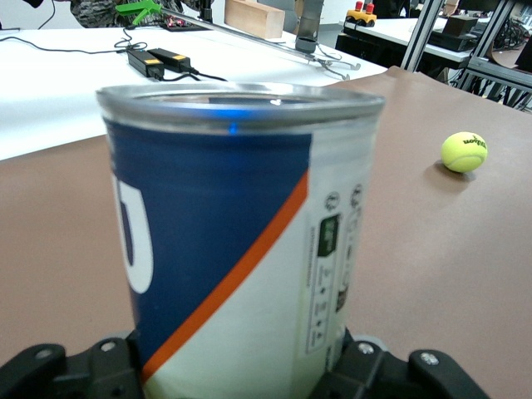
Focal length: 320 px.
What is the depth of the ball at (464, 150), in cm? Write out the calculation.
Physical size ≈ 6.8 cm
Edge pixels: (464, 131), (464, 172)
Size in the image = 172 − 131 = 41 px
Depth = focal length × physical size ÷ size in the image = 320 × 6.8 ÷ 41 = 53.1 cm
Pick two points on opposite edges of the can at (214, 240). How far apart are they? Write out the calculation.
Physical size ≈ 6.3 cm
Edge pixels: (122, 240), (357, 240)
Size in the image = 357 − 122 = 235 px
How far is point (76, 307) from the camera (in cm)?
27.0
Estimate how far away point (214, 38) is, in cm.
108.7
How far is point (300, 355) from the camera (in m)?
0.088
